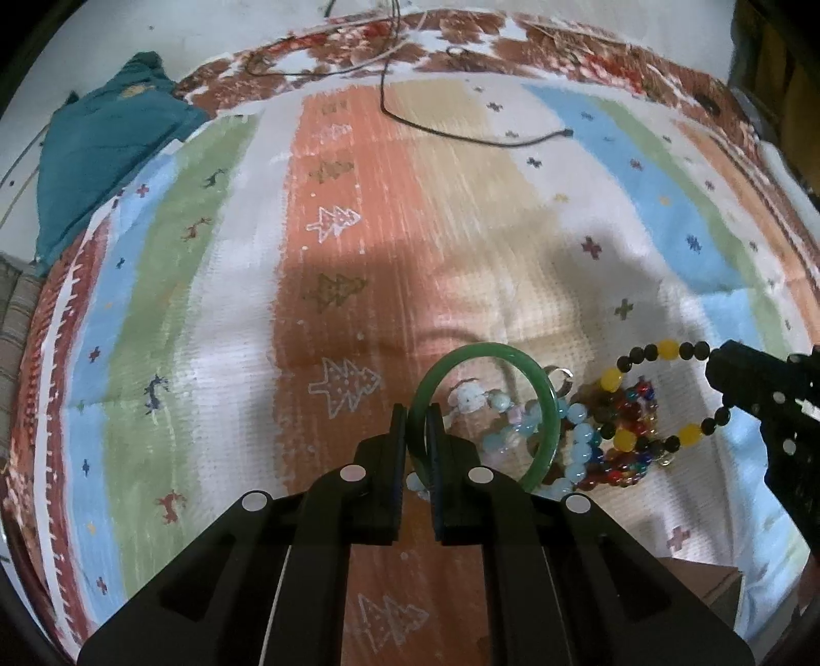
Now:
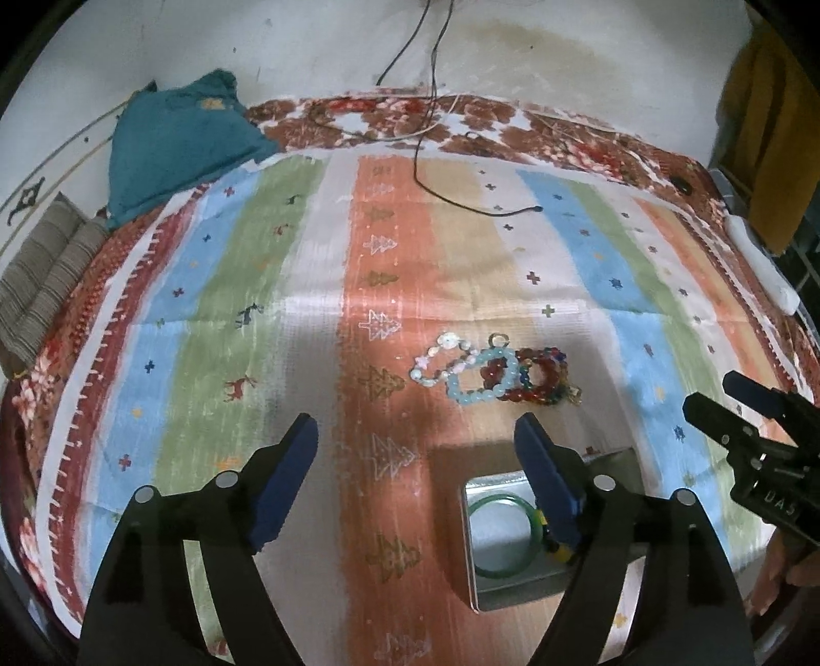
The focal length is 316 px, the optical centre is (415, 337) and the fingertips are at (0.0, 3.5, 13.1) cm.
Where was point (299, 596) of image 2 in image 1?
out of view
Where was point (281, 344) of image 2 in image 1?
[201, 440]
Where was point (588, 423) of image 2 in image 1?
[679, 495]
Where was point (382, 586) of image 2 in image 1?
out of view
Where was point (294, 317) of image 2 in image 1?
[210, 391]
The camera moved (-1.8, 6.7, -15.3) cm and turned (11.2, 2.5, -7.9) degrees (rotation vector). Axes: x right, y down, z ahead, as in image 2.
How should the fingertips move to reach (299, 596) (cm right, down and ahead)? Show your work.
Same point in image 1: out of view, so can't triangulate
Depth by eye ≈ 16.0 cm
Right of the camera ≈ -8.5 cm
Down from the camera ≈ 18.9 cm
Offset = (right, down, depth) - fingertips = (-8.5, 18.9, 16.0) - (0.0, 3.5, 13.1) = (-8.5, 15.4, 2.9) cm
Would the fingertips close on that exact spot? no
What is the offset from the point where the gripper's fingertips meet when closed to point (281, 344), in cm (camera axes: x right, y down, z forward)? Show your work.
Same point in image 1: (201, 440)
Lens distortion: too large to triangulate
Depth by eye ≈ 28.8 cm
Right of the camera ≈ -13.1 cm
Down from the camera ≈ 0.6 cm
Offset = (right, down, depth) - fingertips = (-13.1, 0.6, 28.8) - (0.0, 3.5, 13.1) = (-13.1, -2.9, 15.7) cm
Would the fingertips close on that exact spot? no
